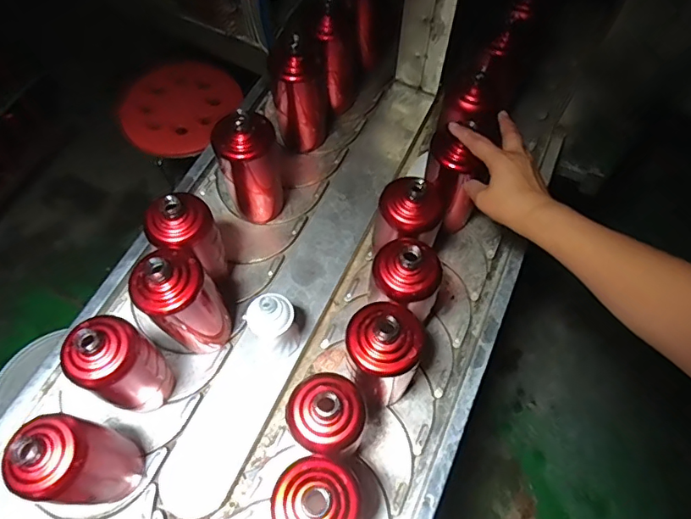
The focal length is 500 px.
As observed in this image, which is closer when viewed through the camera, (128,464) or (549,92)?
(128,464)

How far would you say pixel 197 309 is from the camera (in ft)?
2.003

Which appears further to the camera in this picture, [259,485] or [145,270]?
[259,485]

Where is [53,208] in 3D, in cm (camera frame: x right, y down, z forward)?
(-95.7, -16.8, 164.5)

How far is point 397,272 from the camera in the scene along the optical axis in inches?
22.41

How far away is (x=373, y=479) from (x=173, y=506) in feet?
0.801

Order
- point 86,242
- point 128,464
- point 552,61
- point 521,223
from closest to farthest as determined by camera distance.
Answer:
point 521,223 < point 128,464 < point 552,61 < point 86,242

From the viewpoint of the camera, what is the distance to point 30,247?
1.604 metres

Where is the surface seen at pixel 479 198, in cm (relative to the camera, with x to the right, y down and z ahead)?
(15.0, -6.9, 56.1)

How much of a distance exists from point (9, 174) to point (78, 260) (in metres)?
0.334

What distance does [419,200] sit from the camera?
1.977 ft

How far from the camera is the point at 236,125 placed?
0.642 metres

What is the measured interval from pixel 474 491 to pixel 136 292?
103.4cm

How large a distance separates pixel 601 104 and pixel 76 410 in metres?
1.031

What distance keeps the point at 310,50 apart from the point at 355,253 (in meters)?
0.310

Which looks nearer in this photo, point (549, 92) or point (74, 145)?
point (549, 92)

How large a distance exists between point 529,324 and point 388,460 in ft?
3.073

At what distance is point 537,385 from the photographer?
4.475ft

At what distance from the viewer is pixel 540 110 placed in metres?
0.911

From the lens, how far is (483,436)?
1312mm

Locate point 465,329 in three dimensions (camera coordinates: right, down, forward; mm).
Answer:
(169, 98, 706)

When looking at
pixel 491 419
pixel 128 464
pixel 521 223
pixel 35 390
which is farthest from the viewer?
pixel 491 419

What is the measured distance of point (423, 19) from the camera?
79.8 centimetres
